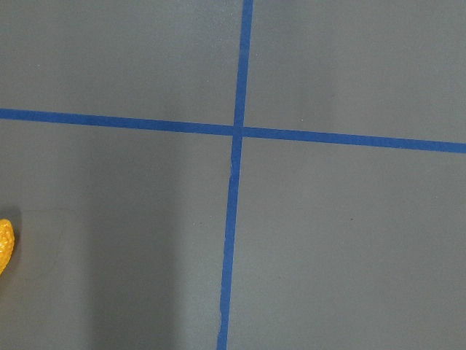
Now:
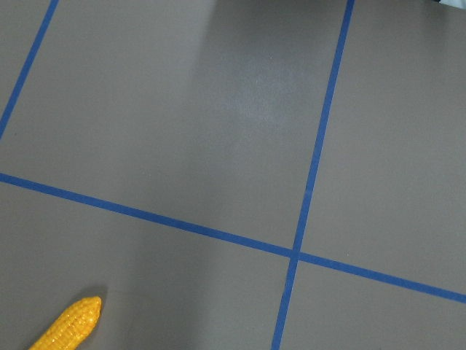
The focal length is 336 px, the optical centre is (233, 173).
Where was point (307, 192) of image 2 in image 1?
[242, 49]
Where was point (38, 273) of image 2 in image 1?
out of view
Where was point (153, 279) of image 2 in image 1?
[72, 189]
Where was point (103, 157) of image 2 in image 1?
out of view
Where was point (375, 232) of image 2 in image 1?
[333, 86]
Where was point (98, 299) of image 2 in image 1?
[6, 221]
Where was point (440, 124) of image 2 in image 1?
out of view
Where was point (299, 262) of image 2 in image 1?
[243, 138]
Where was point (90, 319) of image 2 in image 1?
[0, 244]
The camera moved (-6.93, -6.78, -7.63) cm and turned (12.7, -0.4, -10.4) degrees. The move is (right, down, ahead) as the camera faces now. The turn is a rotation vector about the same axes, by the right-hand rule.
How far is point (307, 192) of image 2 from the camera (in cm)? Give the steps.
Same point in image 1: (242, 49)
Lens distortion: small
With the camera's turn undone = (242, 49) rotated by (-12.7, 0.4, 10.4) degrees = (258, 132)
Shift in y = 132 − 192 = -60 px
Pixels from centre = 132 − 173 = -41 px
Depth = (focal length × move down − pixels from centre × move ahead) ÷ shift = (336 × (-6.78) − (-41) × (-7.63)) ÷ (-60) = (-2278.08 − 312.83) ÷ (-60) = -2590.91 ÷ (-60) = 43.2 cm
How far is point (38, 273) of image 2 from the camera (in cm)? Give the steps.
Same point in image 1: out of view, so can't triangulate
Estimated depth ≈ 40.0 cm
